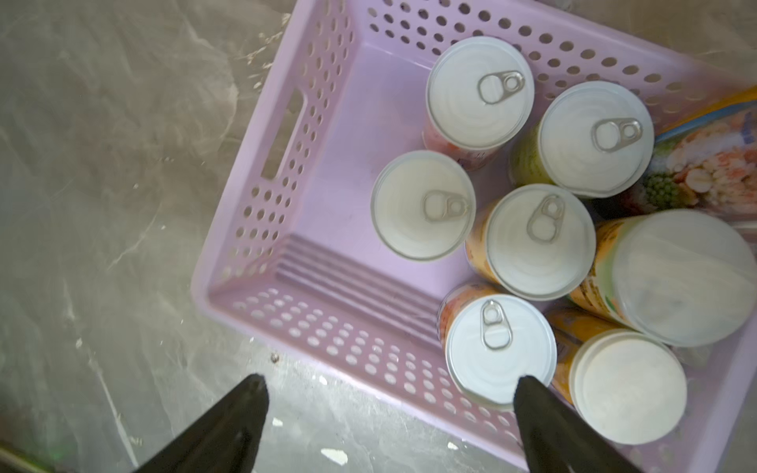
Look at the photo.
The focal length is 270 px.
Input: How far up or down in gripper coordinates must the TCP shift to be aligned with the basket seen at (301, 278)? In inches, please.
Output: Down 2.4 inches
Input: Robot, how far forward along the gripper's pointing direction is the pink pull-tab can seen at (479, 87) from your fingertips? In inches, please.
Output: 6.0 inches
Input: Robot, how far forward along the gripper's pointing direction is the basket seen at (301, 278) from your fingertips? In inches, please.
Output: 6.0 inches
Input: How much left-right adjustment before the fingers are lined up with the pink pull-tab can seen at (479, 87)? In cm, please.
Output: Right 6.5 centimeters
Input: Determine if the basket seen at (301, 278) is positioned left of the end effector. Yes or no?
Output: Yes
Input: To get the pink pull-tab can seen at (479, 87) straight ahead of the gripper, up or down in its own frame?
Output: Up
